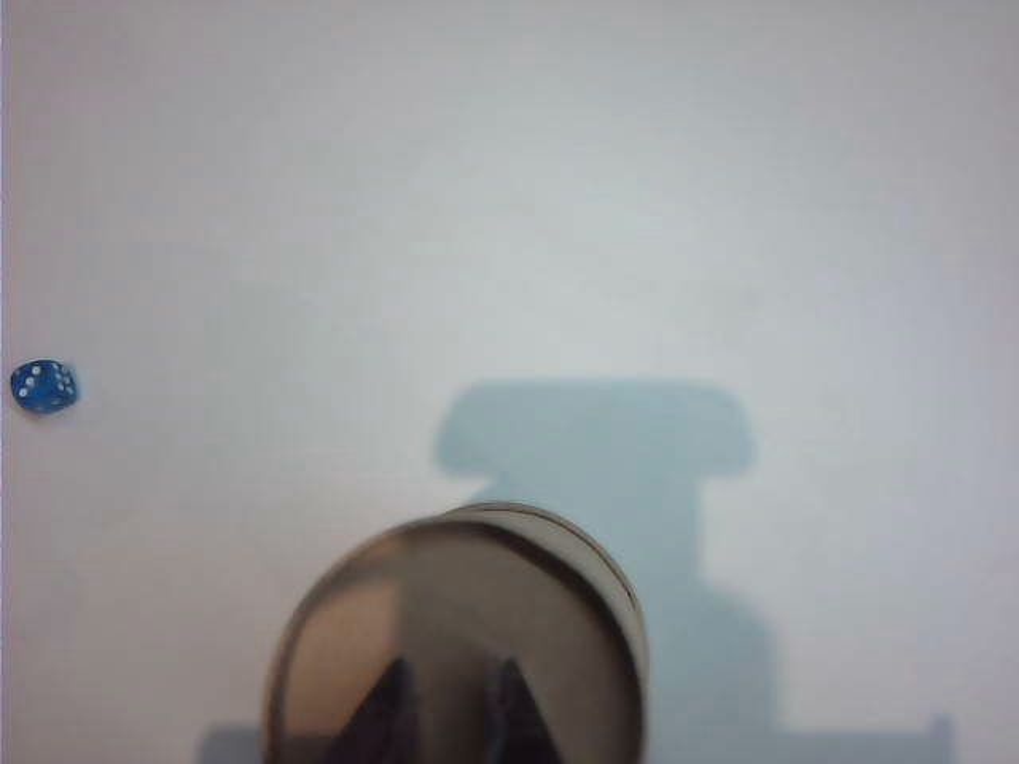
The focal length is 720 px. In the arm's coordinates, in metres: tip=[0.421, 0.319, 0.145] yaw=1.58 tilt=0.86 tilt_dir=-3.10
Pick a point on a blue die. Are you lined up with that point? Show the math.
Blue die: at (43, 385)
Where the gripper would land, going straight down: (456, 658)
Gap right in the image ≈ -0.126 m
Gap up in the image ≈ 0.063 m
Image right, in the arm's axes = (cos(yaw), sin(yaw)) = (cos(1.58), sin(1.58)) = (-0.009, 1.000)
Image up, in the arm's axes = (-sin(yaw), cos(yaw)) = (-1.000, -0.009)
Move = gap right * image right + gap up * image up = -0.126 * (-0.009, 1.000) + 0.063 * (-1.000, -0.009) = (-0.062, -0.127) m
Target = tip + move = (0.421, 0.319) + (-0.062, -0.127) = (0.359, 0.192) m
Length of the move = sqrt((-0.062)^2 + (-0.127)^2) = 0.141 m
Lined up (within 0.02 m)? 0.141 >= 0.02, so no
